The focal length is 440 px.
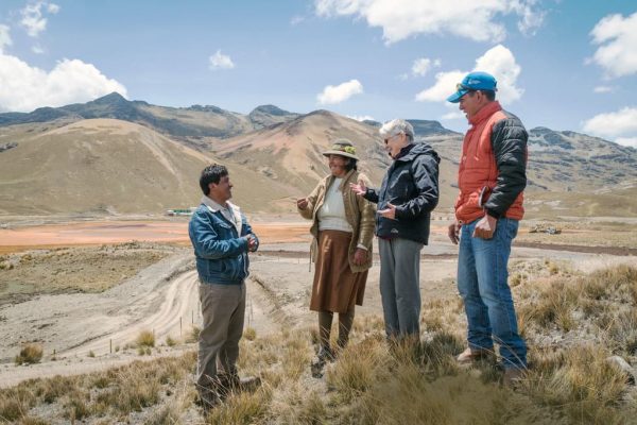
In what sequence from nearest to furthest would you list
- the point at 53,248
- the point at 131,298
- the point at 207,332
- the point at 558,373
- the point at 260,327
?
the point at 558,373, the point at 207,332, the point at 260,327, the point at 131,298, the point at 53,248

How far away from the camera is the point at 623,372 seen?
3.13 meters

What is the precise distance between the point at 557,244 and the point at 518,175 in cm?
3707

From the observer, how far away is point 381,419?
2.84m

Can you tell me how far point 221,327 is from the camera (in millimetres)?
4102

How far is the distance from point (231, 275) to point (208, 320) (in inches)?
18.7

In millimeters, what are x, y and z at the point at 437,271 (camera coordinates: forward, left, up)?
(19891, -5457, -2692)

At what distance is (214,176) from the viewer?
4148 millimetres

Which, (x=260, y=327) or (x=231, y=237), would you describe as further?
(x=260, y=327)

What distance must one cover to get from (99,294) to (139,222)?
186ft

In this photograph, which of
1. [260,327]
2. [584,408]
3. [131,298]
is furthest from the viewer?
[131,298]

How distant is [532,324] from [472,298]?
1.29m

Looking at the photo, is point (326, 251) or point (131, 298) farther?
point (131, 298)

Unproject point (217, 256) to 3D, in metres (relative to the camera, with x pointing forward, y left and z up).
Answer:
(3.91, 0.91, -0.40)

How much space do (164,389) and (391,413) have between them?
3.03 m

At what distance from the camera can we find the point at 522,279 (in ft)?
34.4

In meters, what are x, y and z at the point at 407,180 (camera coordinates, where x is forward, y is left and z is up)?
(4.22, -0.86, 0.31)

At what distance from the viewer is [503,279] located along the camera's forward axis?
11.3ft

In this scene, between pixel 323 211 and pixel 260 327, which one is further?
pixel 260 327

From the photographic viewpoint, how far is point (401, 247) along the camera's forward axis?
13.5 feet

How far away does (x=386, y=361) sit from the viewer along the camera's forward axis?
3.88 metres

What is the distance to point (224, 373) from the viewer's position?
4281 millimetres

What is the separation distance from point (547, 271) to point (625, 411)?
10392 mm
